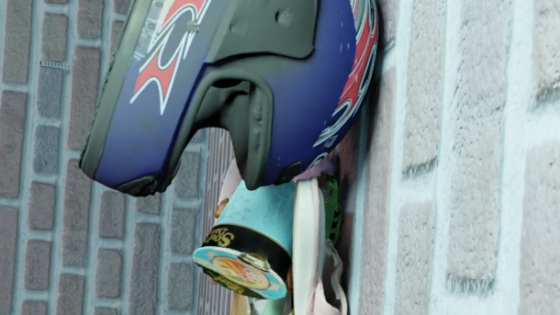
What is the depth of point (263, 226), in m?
1.023
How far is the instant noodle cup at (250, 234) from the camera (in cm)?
94.8
